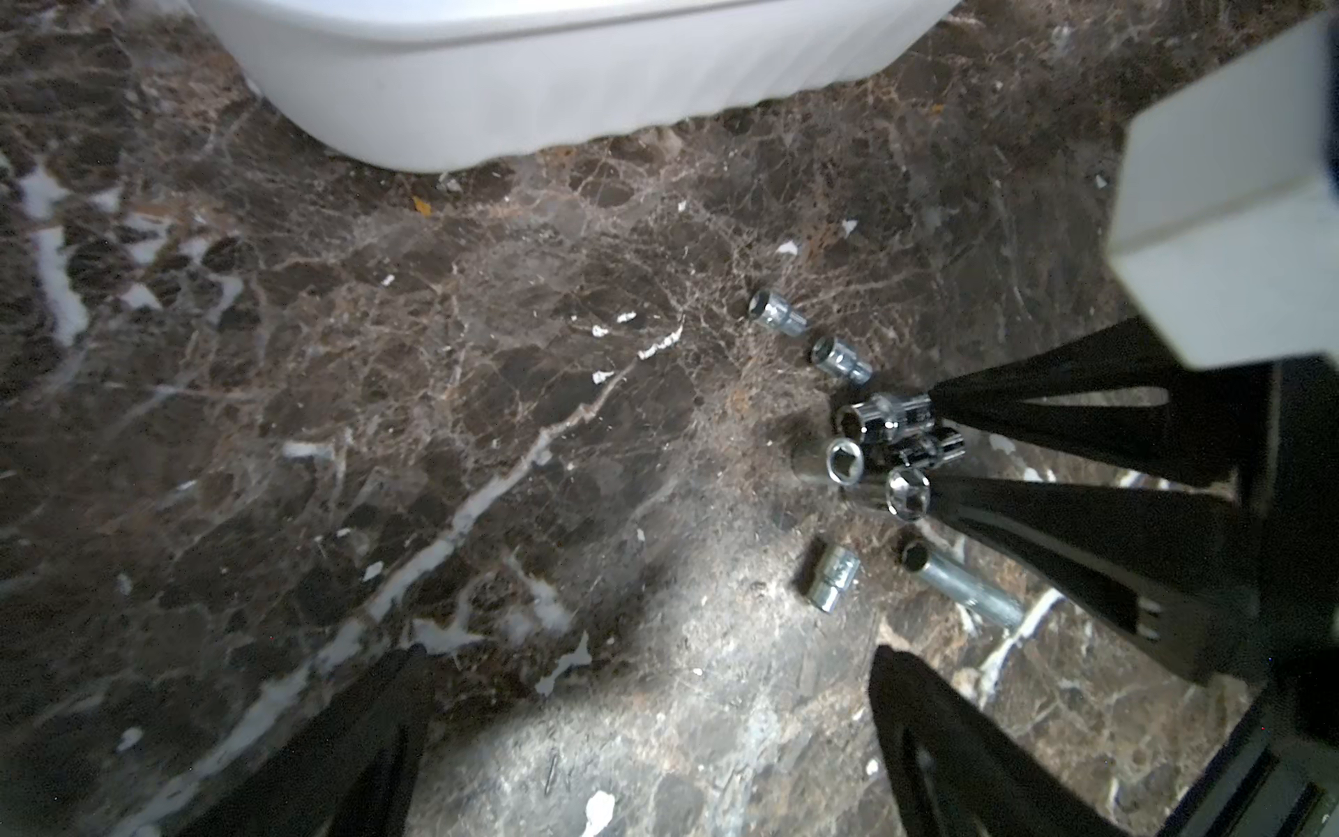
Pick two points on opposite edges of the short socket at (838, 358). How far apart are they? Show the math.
Real size ≈ 2.3 cm
Opposite edges: (813, 345), (871, 376)
Size in pixels = √((871 − 813)² + (376 − 345)²) = 66 px
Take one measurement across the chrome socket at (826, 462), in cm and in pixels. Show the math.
Real size ≈ 2.2 cm
Opposite edges: (791, 462), (864, 462)
Size in pixels = 864 − 791 = 73 px
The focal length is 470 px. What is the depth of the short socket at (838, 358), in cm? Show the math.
Distance = focal length × real size / size in pixels = 470 × 2.3 / 66 = 16.4 cm
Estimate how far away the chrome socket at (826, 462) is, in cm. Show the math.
Distance = focal length × real size / size in pixels = 470 × 2.2 / 73 = 14.2 cm
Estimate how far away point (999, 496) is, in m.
0.123
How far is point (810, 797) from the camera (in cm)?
14.3
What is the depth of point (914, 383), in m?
0.176
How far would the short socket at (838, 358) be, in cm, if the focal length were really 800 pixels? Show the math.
Distance = focal length × real size / size in pixels = 800 × 2.3 / 66 = 27.9 cm
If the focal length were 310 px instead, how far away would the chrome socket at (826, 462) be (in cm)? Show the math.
Distance = focal length × real size / size in pixels = 310 × 2.2 / 73 = 9.3 cm
